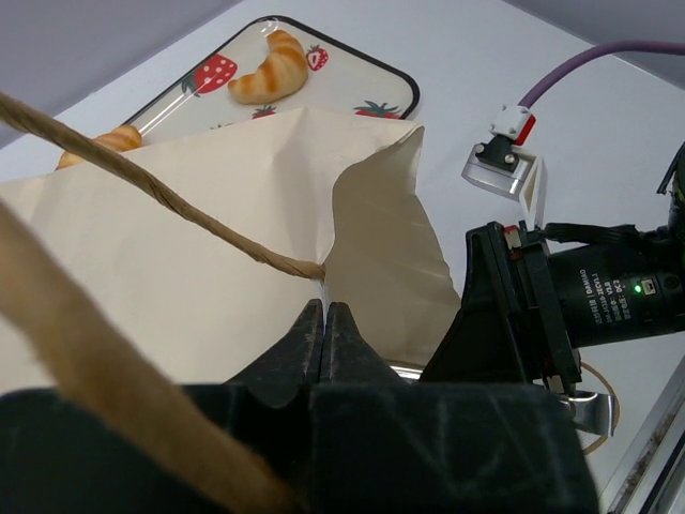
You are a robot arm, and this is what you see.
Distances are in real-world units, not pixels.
Query: How far is pixel (277, 361) located from pixel (658, 148)?
Result: The actual distance between pixel (277, 361) and pixel (658, 148) is close to 56.1 centimetres.
Query: Which one is closer to the lens, pixel (660, 72) or pixel (43, 437), in this image?
Result: The nearer to the camera, of pixel (660, 72) and pixel (43, 437), is pixel (43, 437).
Query: Estimate the true distance between pixel (178, 494) and pixel (660, 72).
Result: The Euclidean distance from pixel (178, 494) to pixel (660, 72) measures 70.7 centimetres.
Query: From this vantage point, how far off is pixel (65, 429)?
Result: The distance between the lens and pixel (65, 429) is 3.3 centimetres.
Query: Is the camera more than 4 centimetres away from pixel (277, 361)? Return a boolean.
Result: True
Query: Tell me the distance from the camera to pixel (658, 148).
Result: From where the picture was taken, pixel (658, 148) is about 47.8 centimetres away.
Query: Which is the more distant of pixel (583, 262) and pixel (178, 494)?
Result: Of pixel (583, 262) and pixel (178, 494), the one sitting further away is pixel (583, 262).
